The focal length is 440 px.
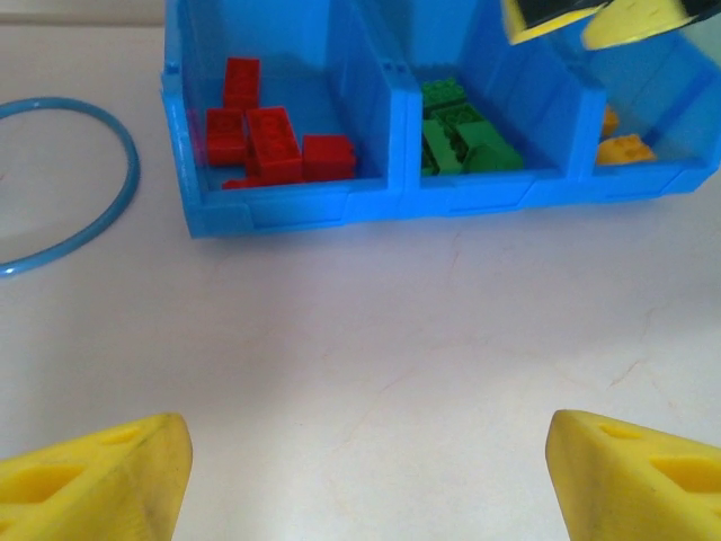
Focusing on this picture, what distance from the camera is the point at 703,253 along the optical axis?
0.413m

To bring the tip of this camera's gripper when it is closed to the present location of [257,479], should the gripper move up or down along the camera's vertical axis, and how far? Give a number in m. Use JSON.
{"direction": "down", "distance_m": 0.086}

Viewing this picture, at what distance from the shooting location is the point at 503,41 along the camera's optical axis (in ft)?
1.370

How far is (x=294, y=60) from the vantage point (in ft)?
1.481

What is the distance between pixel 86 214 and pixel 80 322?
95 mm

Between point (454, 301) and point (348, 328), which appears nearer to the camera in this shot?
point (348, 328)

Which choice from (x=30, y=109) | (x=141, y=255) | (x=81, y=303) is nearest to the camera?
(x=81, y=303)

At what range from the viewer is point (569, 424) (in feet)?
0.277

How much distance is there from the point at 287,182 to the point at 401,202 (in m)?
0.089

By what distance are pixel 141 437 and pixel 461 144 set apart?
380 mm

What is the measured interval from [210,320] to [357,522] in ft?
0.519

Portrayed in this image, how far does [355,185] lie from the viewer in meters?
0.315

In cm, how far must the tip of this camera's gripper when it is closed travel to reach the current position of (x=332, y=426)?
19.4

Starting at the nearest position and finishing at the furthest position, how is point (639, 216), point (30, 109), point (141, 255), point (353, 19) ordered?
point (141, 255) < point (353, 19) < point (30, 109) < point (639, 216)

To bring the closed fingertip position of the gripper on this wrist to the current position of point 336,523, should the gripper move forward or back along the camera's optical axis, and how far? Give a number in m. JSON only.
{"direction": "forward", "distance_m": 0.153}

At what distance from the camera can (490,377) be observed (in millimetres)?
310

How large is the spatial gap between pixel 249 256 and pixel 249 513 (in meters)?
0.175

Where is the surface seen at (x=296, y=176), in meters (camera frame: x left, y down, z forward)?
(0.050, -0.072, 0.342)

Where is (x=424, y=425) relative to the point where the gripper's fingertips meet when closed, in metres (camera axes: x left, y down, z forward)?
(-0.039, 0.065, 0.191)

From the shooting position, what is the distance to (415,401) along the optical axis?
292 mm

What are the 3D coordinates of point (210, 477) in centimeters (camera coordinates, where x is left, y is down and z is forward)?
(8.6, 11.8, 25.0)

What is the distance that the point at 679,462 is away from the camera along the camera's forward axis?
7.0 centimetres

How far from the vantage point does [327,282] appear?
0.336 meters

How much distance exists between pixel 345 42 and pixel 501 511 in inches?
14.85

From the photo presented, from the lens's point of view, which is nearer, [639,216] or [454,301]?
[454,301]

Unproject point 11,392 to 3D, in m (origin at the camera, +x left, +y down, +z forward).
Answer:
(0.207, 0.073, 0.260)

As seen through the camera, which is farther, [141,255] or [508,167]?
[508,167]
